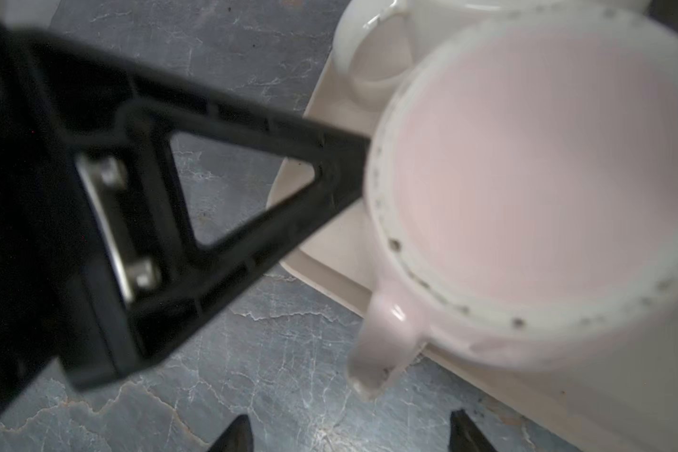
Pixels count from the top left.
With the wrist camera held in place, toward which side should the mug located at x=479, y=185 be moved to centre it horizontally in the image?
left
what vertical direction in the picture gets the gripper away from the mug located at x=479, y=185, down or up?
down
